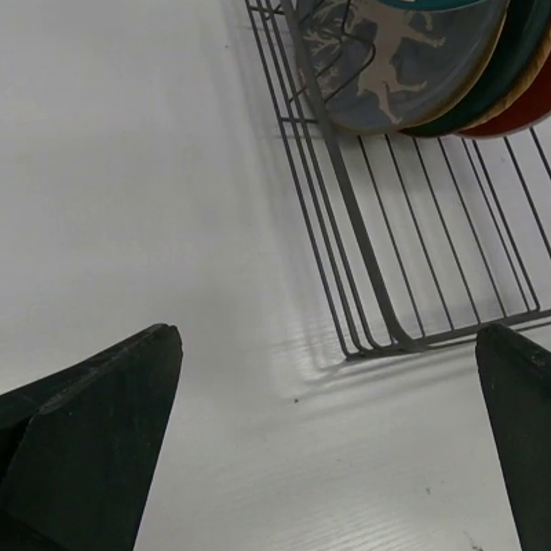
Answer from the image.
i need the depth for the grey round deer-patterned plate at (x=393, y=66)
The distance between the lens and the grey round deer-patterned plate at (x=393, y=66) is 396 millimeters.
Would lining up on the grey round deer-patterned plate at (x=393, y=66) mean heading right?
Yep
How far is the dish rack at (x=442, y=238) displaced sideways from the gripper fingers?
The left/right gap between the gripper fingers and the dish rack at (x=442, y=238) measures 90 millimeters to the right.
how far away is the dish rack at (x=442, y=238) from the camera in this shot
Relative to the camera, the dish rack at (x=442, y=238) sits at a depth of 484 millimeters.
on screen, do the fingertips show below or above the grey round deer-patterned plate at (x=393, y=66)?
The fingertips appear below the grey round deer-patterned plate at (x=393, y=66) in the picture.
